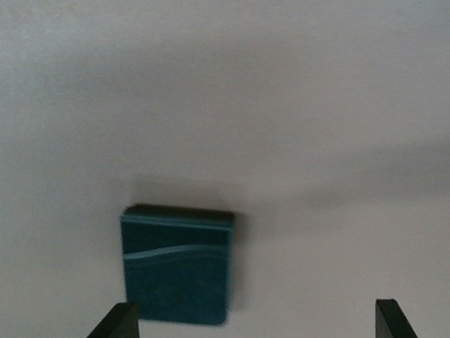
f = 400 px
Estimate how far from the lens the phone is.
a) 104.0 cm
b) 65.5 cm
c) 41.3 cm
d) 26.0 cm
d) 26.0 cm
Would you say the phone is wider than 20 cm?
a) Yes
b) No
b) No
